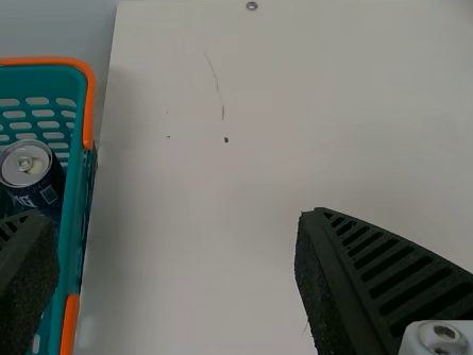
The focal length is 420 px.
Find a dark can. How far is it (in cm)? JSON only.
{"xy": [28, 168], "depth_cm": 39.2}
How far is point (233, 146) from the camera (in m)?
0.415
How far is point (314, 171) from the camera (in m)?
0.399
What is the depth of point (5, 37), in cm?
57.2
